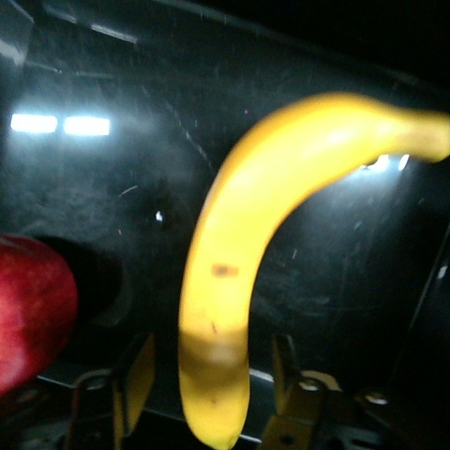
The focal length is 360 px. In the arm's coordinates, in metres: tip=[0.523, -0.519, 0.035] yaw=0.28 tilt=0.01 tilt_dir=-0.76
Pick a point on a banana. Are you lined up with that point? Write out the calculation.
Banana: pixel (250, 252)
Going straight down, the gripper lands at: (211, 366)
Gap right in the picture ≈ 0.018 m
Gap up in the picture ≈ 0.053 m
Picture right, in the arm's axes = (cos(yaw), sin(yaw)) = (cos(0.28), sin(0.28)) = (0.961, 0.276)
Picture up, in the arm's axes = (-sin(yaw), cos(yaw)) = (-0.276, 0.961)
Move = gap right × picture right + gap up × picture up = 0.018 × (0.961, 0.276) + 0.053 × (-0.276, 0.961) = (0.003, 0.056) m
Target = tip + move = (0.523, -0.519) + (0.003, 0.056) = (0.526, -0.463) m
Distance to move = √(0.003² + 0.056²) = 0.056 m
Lined up (within 0.02 m)? 0.056 ≥ 0.02, so no
